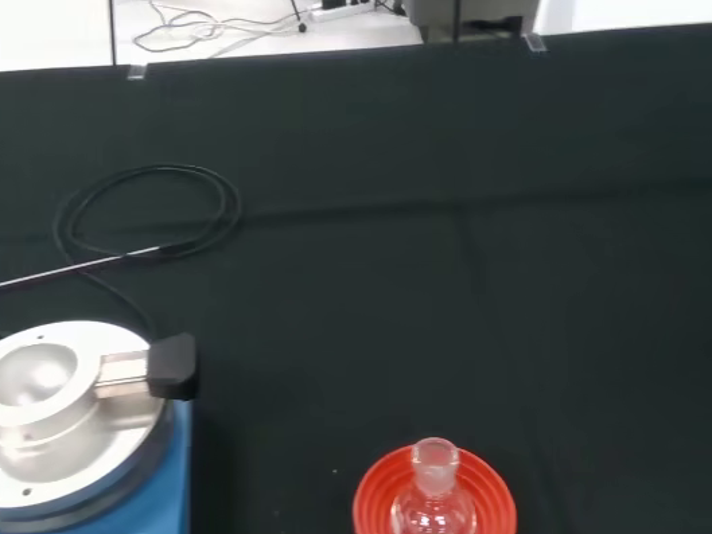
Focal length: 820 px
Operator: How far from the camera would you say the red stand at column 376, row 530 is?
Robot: It's 19.3in away.
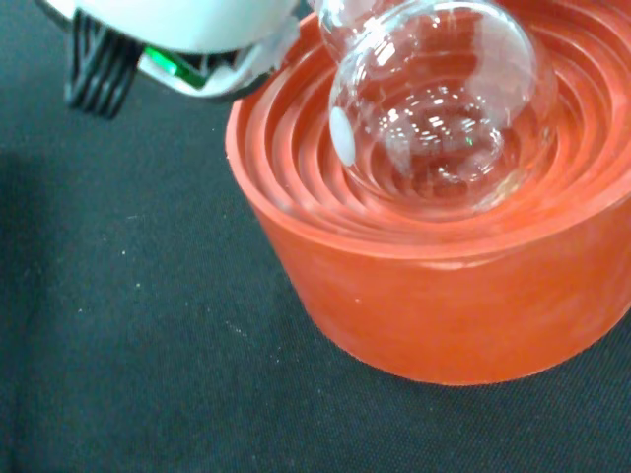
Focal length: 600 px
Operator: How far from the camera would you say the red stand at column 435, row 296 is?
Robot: It's 4.3in away.
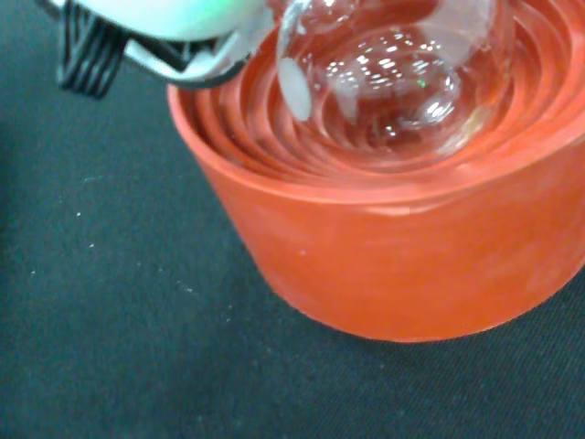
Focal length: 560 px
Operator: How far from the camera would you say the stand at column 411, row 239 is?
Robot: It's 3.7in away.
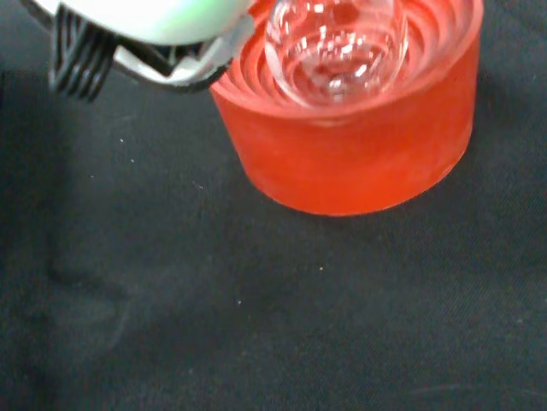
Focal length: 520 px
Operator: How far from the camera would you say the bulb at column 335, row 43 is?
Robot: It's 6.9in away.
